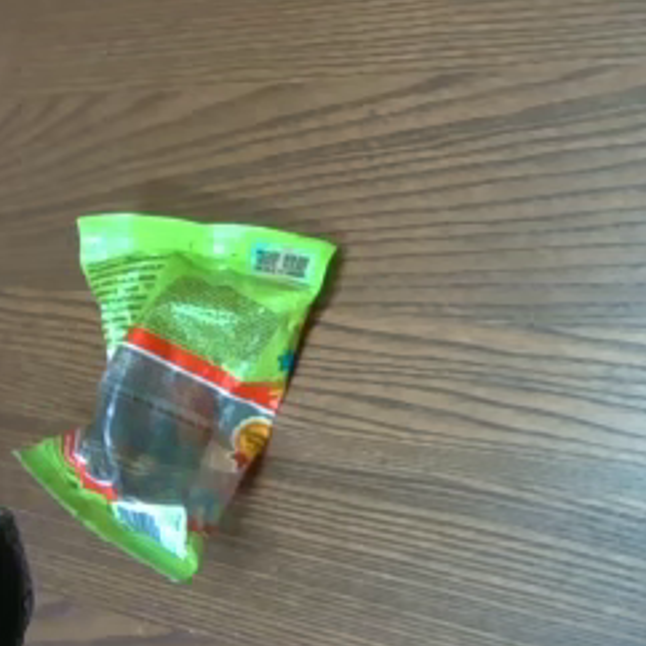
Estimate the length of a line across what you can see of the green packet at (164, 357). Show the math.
True size ~ 15.3 cm
Opposite edges: (103, 536), (211, 224)
Apparent size = sqrt((211 - 103)**2 + (536 - 224)**2) = 330 px
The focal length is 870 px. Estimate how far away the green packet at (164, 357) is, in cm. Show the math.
Depth = focal length * true size / apparent size = 870 * 15.3 / 330 = 40.3 cm
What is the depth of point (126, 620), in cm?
44.2
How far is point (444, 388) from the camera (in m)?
0.40
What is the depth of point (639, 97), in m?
0.39
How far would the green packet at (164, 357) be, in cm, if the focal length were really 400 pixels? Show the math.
Depth = focal length * true size / apparent size = 400 * 15.3 / 330 = 18.5 cm
